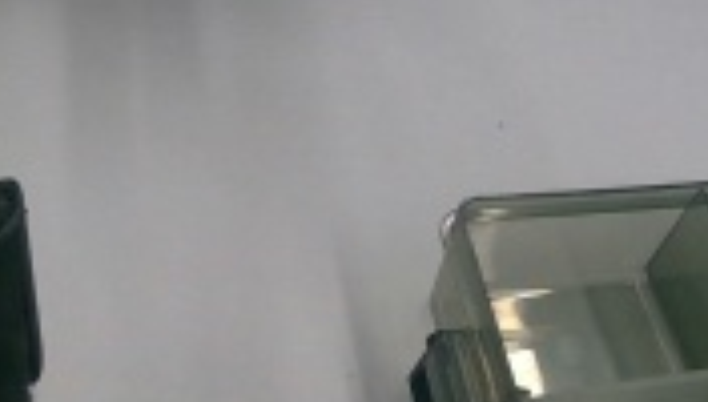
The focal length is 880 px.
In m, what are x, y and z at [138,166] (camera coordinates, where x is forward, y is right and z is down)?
(0.244, -0.059, -0.010)

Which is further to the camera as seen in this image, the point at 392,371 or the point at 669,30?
the point at 669,30

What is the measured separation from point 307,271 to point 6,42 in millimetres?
119

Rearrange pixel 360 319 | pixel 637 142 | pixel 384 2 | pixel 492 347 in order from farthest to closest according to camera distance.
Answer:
pixel 384 2
pixel 637 142
pixel 360 319
pixel 492 347

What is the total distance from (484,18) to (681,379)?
6.32 inches

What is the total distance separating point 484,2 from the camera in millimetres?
306

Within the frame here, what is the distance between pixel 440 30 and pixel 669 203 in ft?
0.367

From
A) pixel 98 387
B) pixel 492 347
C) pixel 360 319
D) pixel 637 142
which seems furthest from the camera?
pixel 637 142

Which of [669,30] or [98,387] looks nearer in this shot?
[98,387]

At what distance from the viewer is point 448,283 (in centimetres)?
20.3

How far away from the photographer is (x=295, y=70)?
0.274 meters

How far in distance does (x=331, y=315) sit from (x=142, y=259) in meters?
0.050

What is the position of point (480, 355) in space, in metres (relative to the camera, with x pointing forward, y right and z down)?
(0.182, 0.026, 0.032)

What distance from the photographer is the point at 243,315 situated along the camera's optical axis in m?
0.221

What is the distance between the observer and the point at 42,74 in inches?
10.18

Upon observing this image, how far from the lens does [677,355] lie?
22.8 cm

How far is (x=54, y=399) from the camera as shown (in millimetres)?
202

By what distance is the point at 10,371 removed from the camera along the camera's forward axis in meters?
0.081

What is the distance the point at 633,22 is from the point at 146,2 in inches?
6.74

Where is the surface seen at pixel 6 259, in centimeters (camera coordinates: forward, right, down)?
(7.9, -3.1, 0.5)

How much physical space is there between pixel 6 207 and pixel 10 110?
18.3 centimetres

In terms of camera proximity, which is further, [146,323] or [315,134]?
[315,134]

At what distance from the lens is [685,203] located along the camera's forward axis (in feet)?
0.700
